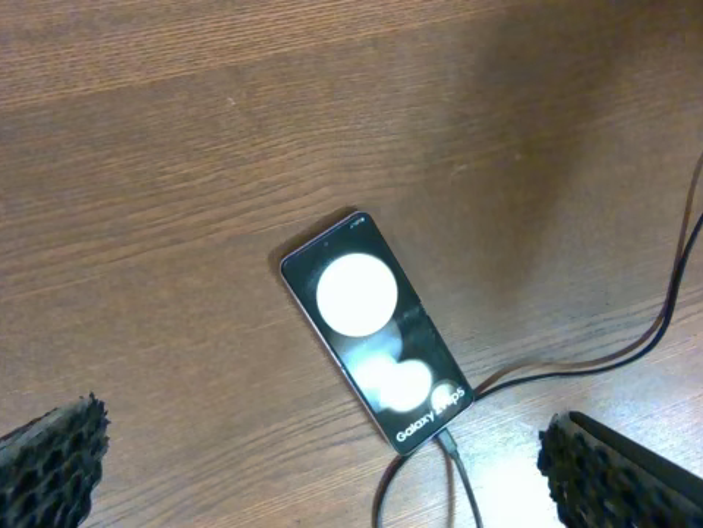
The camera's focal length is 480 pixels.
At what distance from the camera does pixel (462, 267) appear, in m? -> 0.348
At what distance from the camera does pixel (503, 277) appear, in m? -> 0.359
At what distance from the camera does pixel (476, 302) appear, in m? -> 0.354
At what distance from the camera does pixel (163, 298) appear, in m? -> 0.293
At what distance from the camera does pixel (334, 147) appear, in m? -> 0.316
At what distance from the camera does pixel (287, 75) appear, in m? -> 0.304
